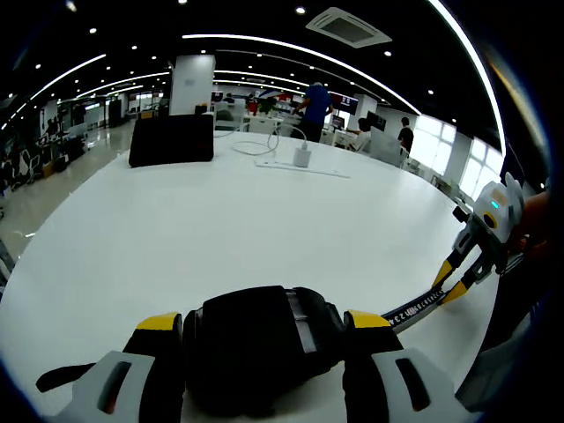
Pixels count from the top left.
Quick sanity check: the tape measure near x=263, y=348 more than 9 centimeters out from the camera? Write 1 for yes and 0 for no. 0
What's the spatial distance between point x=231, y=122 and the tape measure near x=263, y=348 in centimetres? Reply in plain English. Straight line: 331.3 centimeters.
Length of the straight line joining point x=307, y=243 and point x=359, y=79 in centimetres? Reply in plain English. ~618.3 centimeters
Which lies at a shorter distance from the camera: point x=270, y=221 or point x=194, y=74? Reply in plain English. I'd say point x=270, y=221.
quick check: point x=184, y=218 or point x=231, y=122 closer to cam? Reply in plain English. That's point x=184, y=218.
